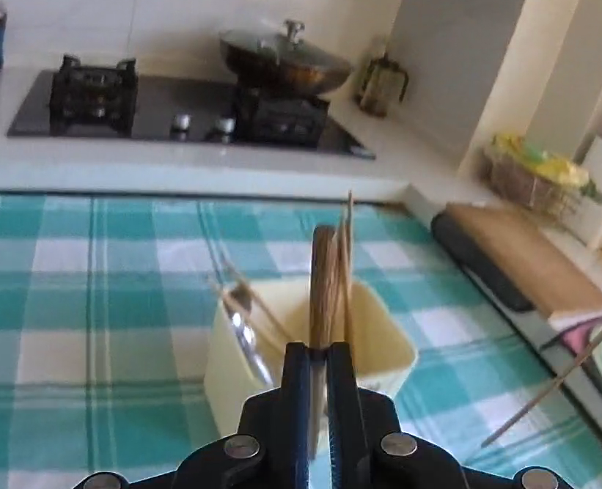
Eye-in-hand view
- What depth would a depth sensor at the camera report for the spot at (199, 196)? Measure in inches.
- 29.9 in
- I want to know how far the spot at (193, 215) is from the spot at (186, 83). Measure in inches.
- 21.4 in
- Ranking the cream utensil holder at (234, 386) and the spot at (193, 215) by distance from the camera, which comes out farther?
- The spot at (193, 215)
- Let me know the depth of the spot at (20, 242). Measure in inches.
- 21.4 in
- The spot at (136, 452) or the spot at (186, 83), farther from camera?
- The spot at (186, 83)
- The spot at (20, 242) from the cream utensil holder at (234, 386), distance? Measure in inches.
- 15.7 in
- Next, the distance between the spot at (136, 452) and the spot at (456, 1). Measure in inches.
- 48.5 in
